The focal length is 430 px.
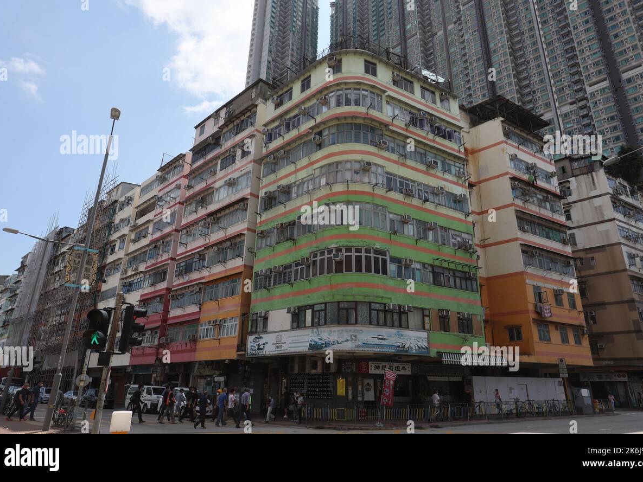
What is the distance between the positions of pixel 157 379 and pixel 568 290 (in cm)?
3734

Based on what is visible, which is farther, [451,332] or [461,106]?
[461,106]

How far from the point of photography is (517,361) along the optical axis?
103 feet

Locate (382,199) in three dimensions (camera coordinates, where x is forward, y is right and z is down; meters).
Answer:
(27.69, 3.98, -2.68)

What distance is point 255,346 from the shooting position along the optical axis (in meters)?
28.3

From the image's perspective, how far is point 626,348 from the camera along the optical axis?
41.8 metres

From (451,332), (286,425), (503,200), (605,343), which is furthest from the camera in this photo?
(605,343)

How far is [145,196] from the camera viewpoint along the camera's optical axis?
5190cm

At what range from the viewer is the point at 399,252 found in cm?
2728

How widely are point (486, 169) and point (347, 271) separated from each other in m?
20.1

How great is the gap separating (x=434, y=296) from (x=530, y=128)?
24.2 metres

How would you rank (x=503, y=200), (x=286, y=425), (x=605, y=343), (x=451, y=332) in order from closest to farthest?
(x=286, y=425) → (x=451, y=332) → (x=503, y=200) → (x=605, y=343)

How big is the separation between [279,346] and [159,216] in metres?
26.2

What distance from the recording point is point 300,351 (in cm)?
2494

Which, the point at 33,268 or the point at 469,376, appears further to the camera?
the point at 33,268

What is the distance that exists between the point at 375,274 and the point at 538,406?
17276 millimetres

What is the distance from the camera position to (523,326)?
32575 millimetres

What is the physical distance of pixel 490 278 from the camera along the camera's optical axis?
35540 millimetres

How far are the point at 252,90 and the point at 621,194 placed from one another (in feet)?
136

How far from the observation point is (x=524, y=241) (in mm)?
34895

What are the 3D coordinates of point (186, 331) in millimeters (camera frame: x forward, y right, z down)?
(36892, -11518, 7759)

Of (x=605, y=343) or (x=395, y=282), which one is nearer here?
(x=395, y=282)

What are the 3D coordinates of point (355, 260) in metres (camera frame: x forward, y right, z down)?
(25.34, 2.00, 1.16)
